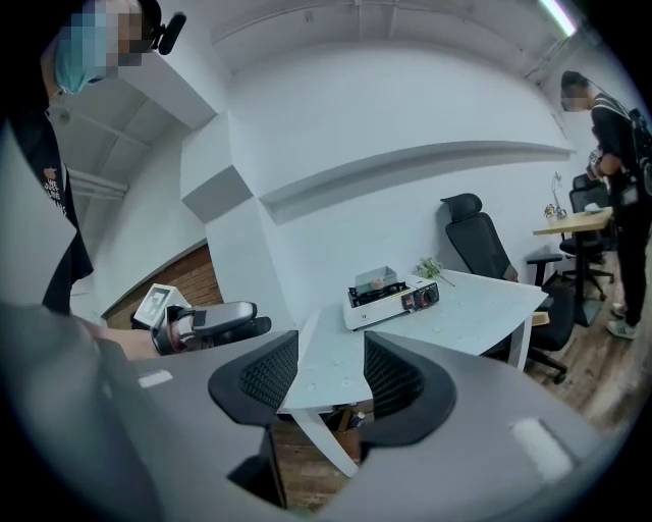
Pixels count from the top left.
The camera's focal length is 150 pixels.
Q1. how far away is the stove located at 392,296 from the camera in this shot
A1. About 48.7 centimetres

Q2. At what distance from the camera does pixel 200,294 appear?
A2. About 104.4 centimetres

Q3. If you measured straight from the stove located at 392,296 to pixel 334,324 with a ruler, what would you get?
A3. About 26.8 centimetres

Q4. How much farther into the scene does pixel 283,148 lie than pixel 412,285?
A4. About 24.8 centimetres

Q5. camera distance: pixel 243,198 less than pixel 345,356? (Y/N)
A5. N

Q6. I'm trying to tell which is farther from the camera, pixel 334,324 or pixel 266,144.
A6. Pixel 266,144

